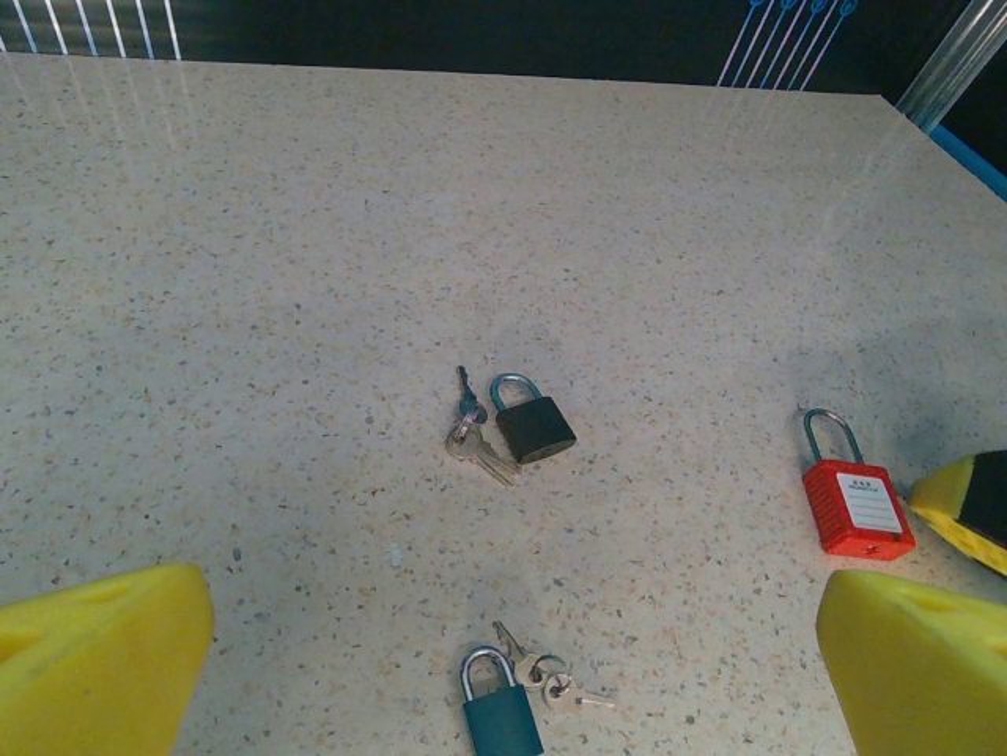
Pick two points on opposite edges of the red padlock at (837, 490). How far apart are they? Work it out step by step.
Actual size ≈ 4.4 cm
Edges: (809, 502), (885, 471)
Size in the image = √((885 − 809)² + (502 − 471)²) = 82 px
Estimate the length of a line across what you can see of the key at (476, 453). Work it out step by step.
Actual size ≈ 3.7 cm
Edges: (454, 429), (506, 484)
Size in the image = √((506 − 454)² + (484 − 429)²) = 76 px
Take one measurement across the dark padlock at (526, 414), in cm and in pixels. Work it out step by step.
Actual size ≈ 3.2 cm
Edges: (499, 429), (552, 401)
Size in the image = √((552 − 499)² + (429 − 401)²) = 60 px
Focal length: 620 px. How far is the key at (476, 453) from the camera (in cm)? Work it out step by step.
Distance = focal length × actual size / size in the image = 620 × 3.7 / 76 = 30.2 cm
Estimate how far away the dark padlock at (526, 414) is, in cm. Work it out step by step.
Distance = focal length × actual size / size in the image = 620 × 3.2 / 60 = 33.1 cm
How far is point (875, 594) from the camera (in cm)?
8.0
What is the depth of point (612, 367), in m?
0.357
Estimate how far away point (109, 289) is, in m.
0.320
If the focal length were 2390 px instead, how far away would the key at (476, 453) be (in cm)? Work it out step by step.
Distance = focal length × actual size / size in the image = 2390 × 3.7 / 76 = 116.4 cm
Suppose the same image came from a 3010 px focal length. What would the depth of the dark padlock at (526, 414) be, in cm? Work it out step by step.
Distance = focal length × actual size / size in the image = 3010 × 3.2 / 60 = 160.5 cm
